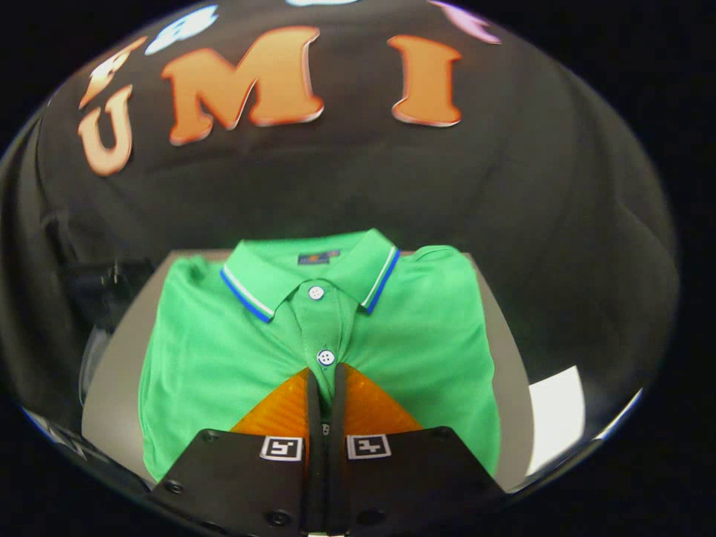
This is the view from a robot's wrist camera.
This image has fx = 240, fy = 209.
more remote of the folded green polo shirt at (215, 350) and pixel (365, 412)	The folded green polo shirt at (215, 350)
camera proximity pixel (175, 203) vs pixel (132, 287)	Pixel (175, 203)
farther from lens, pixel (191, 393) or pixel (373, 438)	Pixel (191, 393)
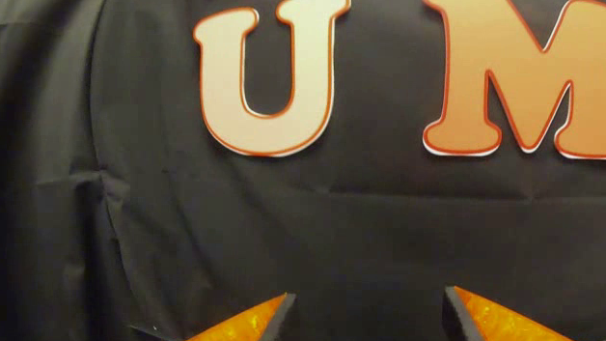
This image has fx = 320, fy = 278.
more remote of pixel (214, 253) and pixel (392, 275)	Pixel (214, 253)
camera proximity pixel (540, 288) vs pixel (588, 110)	Pixel (588, 110)
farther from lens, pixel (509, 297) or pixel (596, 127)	Pixel (509, 297)
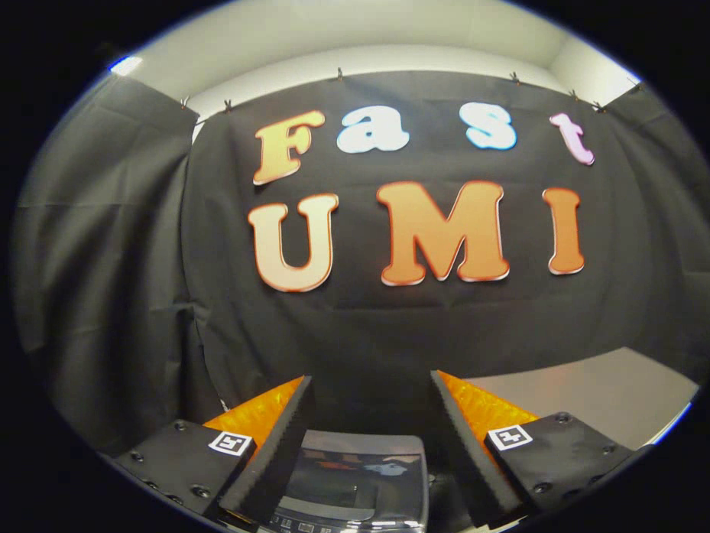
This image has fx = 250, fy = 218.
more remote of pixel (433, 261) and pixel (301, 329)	Pixel (301, 329)
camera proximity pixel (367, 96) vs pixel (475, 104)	Pixel (475, 104)
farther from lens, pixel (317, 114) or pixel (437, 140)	Pixel (317, 114)
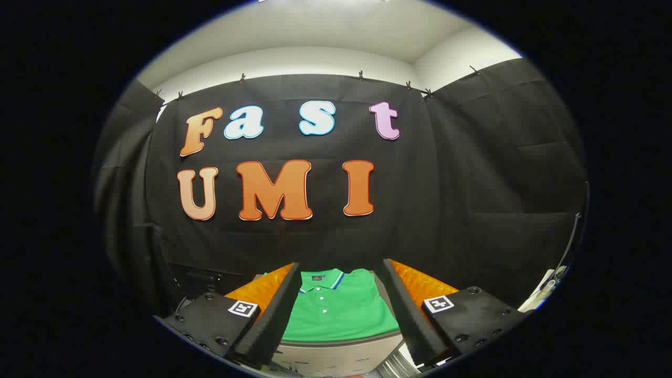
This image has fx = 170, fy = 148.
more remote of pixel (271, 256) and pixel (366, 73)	Pixel (366, 73)
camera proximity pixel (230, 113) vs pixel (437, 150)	Pixel (230, 113)
